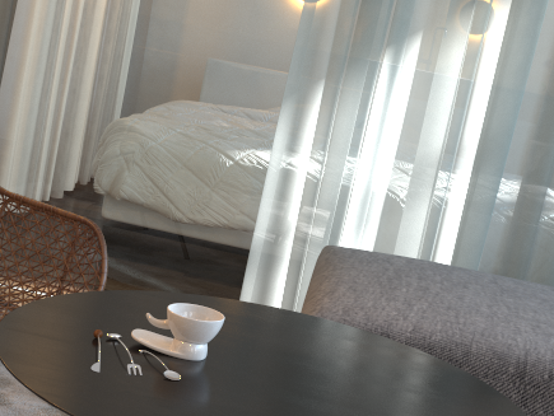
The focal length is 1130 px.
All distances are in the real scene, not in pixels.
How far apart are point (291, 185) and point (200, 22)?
580mm

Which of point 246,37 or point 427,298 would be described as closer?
point 427,298

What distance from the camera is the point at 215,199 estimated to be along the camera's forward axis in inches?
141

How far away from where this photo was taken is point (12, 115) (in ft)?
11.8

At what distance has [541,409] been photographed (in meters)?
2.40

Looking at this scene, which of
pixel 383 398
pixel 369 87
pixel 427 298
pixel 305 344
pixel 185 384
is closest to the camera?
pixel 185 384

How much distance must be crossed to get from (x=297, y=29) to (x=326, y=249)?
70cm

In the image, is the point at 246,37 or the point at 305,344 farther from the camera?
the point at 246,37

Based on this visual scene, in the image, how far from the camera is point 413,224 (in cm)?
353

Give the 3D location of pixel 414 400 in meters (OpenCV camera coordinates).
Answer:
(0.21, 0.30, 1.77)

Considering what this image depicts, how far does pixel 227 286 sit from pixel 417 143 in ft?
2.47

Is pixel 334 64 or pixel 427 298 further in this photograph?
pixel 334 64

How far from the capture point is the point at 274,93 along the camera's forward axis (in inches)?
138

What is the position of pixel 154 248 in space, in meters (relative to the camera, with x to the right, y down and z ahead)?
(-0.39, 0.13, 3.61)

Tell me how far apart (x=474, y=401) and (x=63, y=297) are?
0.71m

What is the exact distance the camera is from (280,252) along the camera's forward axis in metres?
3.58

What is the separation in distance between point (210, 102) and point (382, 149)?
21.9 inches

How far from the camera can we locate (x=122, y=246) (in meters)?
3.62

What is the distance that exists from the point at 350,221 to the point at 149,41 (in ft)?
2.78

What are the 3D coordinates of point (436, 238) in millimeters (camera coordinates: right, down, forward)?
(494, 96, 3528)

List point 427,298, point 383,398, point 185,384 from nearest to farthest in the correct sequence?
point 185,384 < point 383,398 < point 427,298

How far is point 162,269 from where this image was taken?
3.62 meters

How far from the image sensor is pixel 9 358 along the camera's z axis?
1.57m
